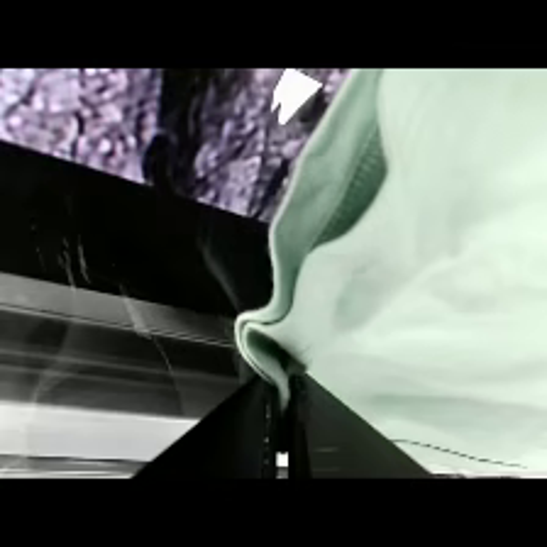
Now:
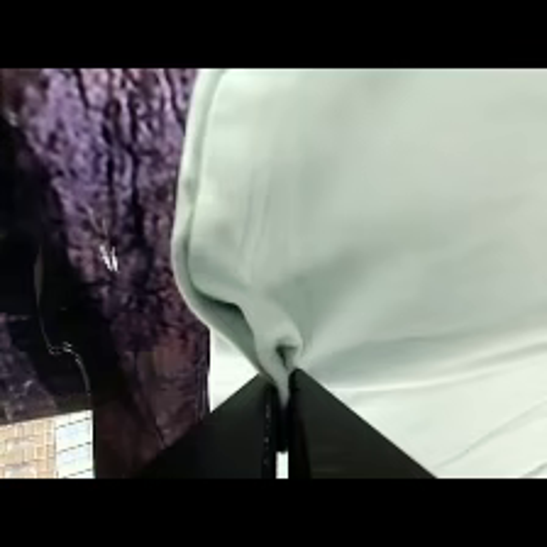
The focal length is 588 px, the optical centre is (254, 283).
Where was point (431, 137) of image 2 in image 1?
out of view
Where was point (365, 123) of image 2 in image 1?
out of view
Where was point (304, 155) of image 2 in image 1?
out of view
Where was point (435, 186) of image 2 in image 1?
out of view
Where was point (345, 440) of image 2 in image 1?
on the gripper
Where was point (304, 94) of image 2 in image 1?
out of view
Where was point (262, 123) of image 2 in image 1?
out of view
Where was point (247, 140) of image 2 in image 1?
out of view
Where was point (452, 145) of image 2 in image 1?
out of view
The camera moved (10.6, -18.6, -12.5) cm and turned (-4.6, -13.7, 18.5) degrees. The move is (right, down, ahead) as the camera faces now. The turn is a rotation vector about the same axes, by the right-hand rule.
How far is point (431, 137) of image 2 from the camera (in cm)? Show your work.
Match in image 1: out of view, so can't triangulate
Estimated depth ~ 16.1 cm
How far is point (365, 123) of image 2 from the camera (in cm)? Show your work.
Match in image 1: out of view, so can't triangulate
Estimated depth ~ 15.4 cm
